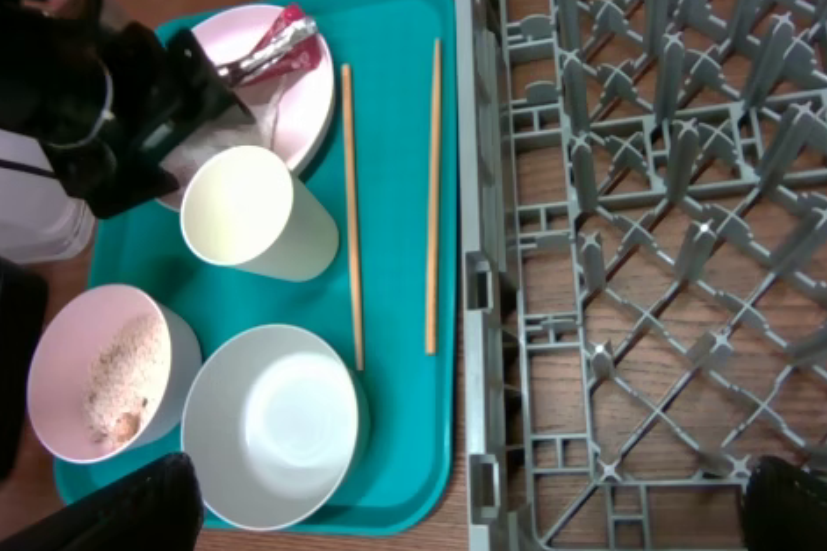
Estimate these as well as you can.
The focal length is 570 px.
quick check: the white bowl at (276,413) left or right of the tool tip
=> Left
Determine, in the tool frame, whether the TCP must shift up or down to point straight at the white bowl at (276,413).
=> Down
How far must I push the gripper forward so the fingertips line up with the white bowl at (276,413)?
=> 24.0 cm
